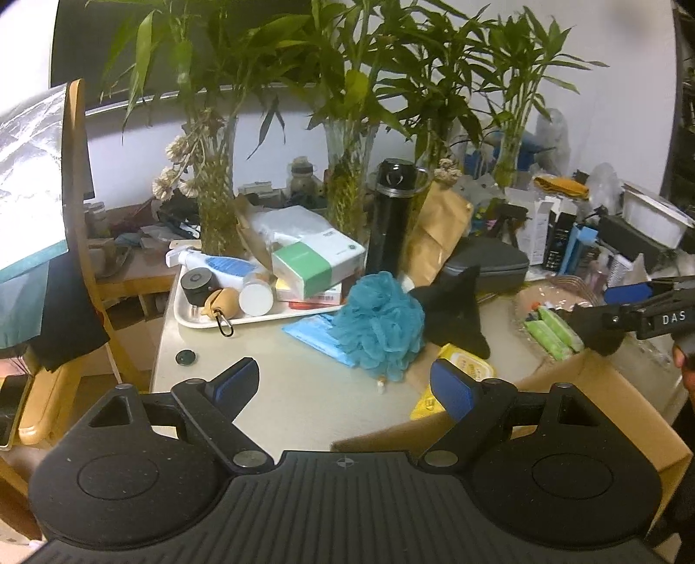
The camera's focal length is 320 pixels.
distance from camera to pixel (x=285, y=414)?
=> 367 mm.
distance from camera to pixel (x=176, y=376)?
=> 394 mm.
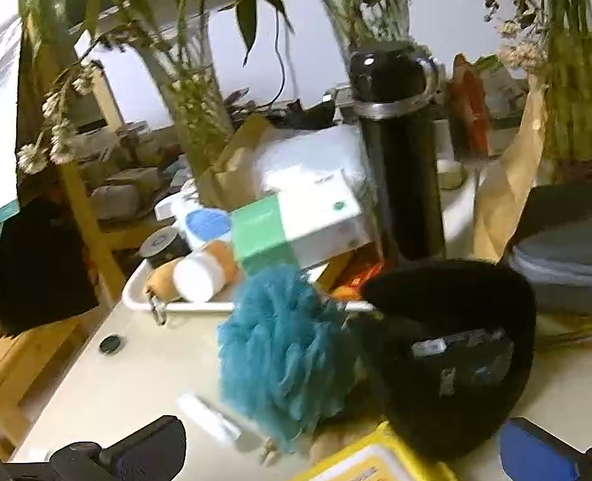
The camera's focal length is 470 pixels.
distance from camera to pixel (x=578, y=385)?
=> 331 mm.
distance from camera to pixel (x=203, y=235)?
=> 613 mm.
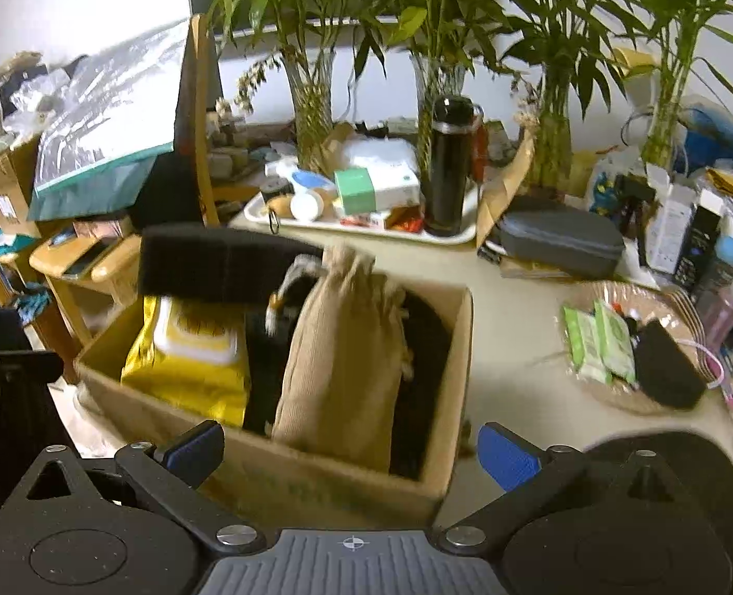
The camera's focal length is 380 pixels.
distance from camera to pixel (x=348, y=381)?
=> 213 mm.
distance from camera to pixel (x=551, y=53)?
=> 539 mm.
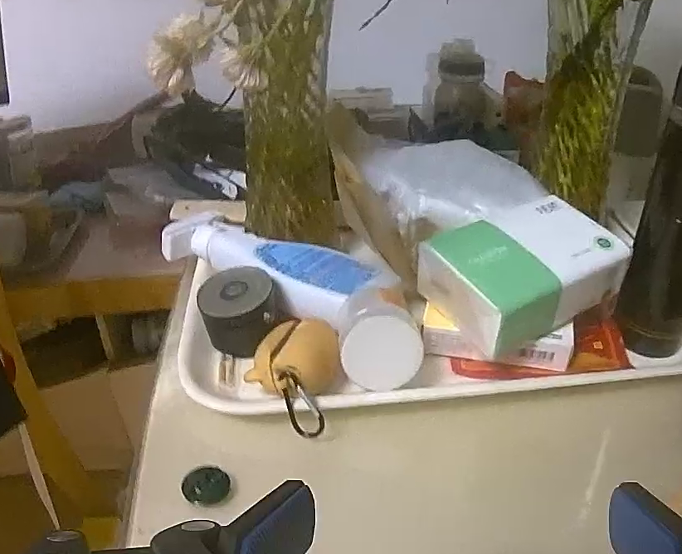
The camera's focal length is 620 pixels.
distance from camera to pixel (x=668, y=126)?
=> 382 mm.
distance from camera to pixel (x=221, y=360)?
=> 451 mm.
